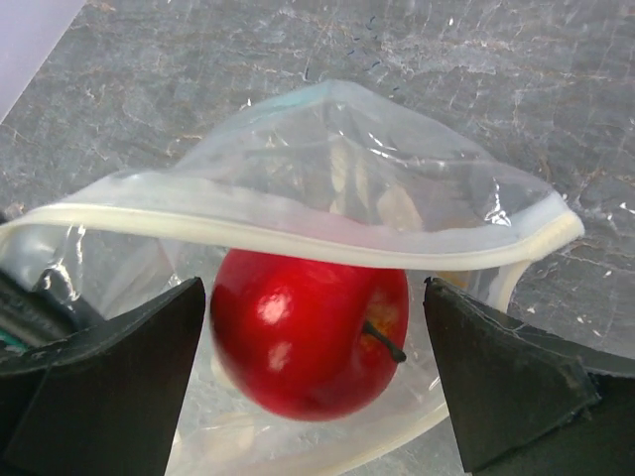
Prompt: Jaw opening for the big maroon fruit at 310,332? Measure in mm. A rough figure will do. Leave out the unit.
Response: 70

